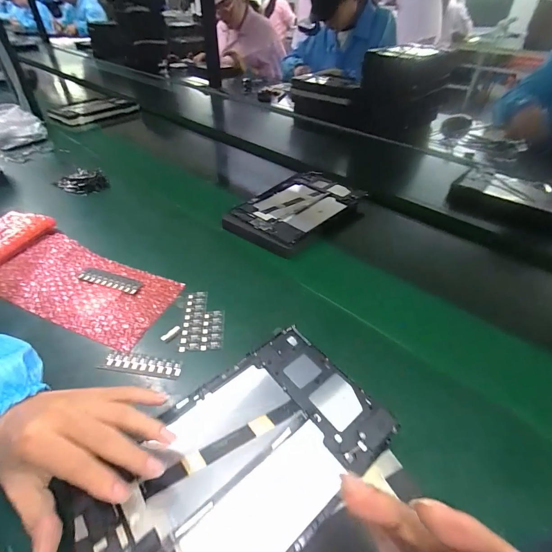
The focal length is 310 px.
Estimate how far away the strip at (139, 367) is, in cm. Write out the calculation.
Edges: (104, 359), (181, 372)
Physical size ~ 8.7 cm
Size in the image = sqrt((181 - 104)**2 + (372 - 359)**2) = 78 px
Distance = focal length * physical size / size in the image = 310 * 8.7 / 78 = 34.6 cm
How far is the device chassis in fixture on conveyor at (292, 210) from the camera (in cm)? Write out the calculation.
Edges: (222, 223), (363, 195)
Physical size ~ 27.3 cm
Size in the image = sqrt((363 - 222)**2 + (223 - 195)**2) = 144 px
Distance = focal length * physical size / size in the image = 310 * 27.3 / 144 = 58.8 cm
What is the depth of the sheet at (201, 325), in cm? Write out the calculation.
Edges: (201, 291), (201, 351)
Physical size ~ 7.6 cm
Size in the image = 351 - 291 = 60 px
Distance = focal length * physical size / size in the image = 310 * 7.6 / 60 = 39.3 cm
